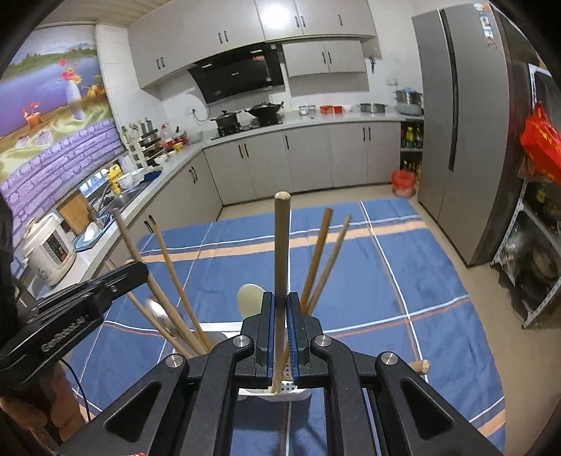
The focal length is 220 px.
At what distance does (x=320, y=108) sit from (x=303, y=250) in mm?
2171

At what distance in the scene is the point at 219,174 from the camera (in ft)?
6.774

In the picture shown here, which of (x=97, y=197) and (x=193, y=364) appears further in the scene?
(x=97, y=197)

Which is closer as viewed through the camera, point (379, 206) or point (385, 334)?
point (385, 334)

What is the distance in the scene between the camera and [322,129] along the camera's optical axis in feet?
5.747

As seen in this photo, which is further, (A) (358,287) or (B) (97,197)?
(B) (97,197)

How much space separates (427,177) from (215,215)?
202.2 cm

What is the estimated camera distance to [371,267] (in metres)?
0.360

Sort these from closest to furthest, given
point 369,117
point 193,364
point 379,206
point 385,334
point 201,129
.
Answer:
point 193,364, point 385,334, point 379,206, point 369,117, point 201,129

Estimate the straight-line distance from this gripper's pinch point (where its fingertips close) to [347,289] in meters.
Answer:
0.240

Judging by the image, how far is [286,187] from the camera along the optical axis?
216.1cm

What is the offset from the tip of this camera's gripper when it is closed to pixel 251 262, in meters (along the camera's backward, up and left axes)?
(-0.301, -0.004, 0.052)

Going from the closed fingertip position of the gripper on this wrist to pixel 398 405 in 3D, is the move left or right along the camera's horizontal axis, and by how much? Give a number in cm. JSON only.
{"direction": "right", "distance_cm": 3.6}

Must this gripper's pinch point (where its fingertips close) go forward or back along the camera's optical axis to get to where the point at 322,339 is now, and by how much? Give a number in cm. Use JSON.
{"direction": "back", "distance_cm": 5.0}

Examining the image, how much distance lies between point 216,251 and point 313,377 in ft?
1.449

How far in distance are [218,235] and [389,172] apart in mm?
2099

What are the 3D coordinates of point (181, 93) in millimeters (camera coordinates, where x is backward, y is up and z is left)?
(-1895, 1759, 1129)

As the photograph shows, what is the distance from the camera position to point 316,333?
0.085m

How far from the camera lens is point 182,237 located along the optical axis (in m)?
0.558

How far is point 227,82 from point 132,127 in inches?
41.77

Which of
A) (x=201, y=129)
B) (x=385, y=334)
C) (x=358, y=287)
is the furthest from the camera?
(x=201, y=129)

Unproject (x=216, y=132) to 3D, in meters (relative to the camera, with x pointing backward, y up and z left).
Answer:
(-2.141, 1.252, 0.686)

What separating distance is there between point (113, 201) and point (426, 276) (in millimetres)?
1742

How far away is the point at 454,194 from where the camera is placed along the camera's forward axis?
1.123m

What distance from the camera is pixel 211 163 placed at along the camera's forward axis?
197.3cm

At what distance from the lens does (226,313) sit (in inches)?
13.71

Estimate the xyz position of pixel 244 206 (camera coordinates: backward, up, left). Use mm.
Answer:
(-2253, 389, 343)
